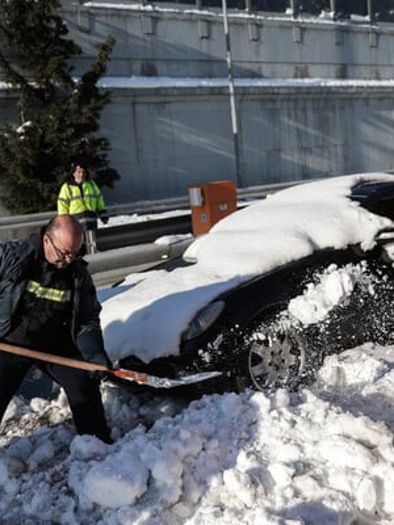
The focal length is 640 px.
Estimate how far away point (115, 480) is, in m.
3.178
